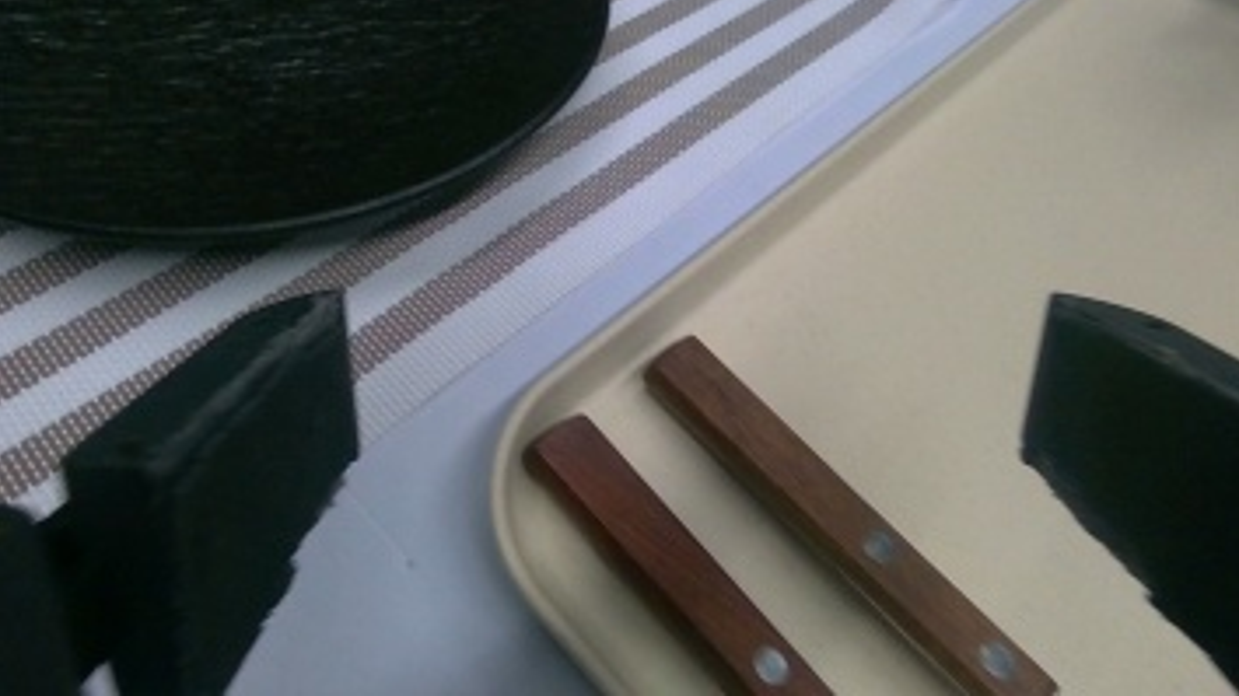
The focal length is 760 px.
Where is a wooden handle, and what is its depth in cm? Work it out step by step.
Pixel: (729, 417)
Endpoints: (828, 554), (871, 509)
Size in pixels = sqrt((871 - 828)**2 + (554 - 509)**2) = 62 px
Actual size ~ 1.3 cm
Depth = focal length * actual size / size in pixels = 760 * 1.3 / 62 = 15.9 cm
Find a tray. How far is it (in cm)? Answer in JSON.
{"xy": [1121, 162], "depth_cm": 25.6}
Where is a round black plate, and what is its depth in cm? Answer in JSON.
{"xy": [222, 47], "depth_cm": 22.5}
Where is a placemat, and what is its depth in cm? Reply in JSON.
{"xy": [36, 320], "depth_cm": 17.4}
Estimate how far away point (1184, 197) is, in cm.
24.9
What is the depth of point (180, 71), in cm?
21.6
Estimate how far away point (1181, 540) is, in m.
0.07
